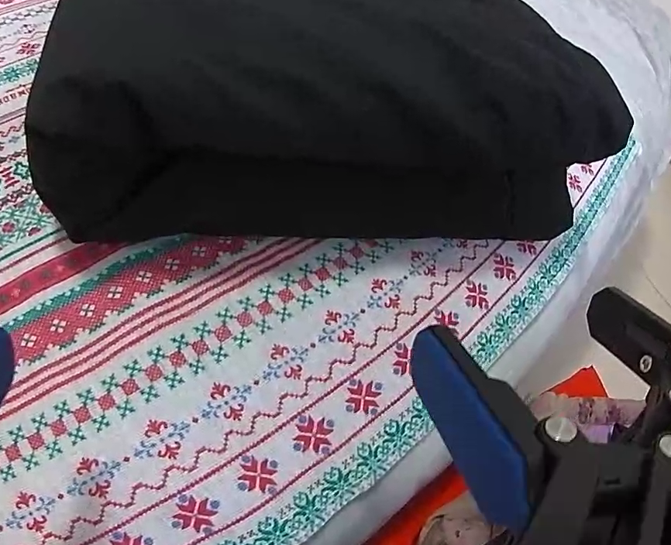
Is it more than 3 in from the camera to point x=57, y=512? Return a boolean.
true
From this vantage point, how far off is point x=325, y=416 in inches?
7.0 in
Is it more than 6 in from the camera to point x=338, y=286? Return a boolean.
true
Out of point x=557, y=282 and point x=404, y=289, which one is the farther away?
point x=557, y=282
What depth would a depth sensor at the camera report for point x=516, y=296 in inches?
9.1 in
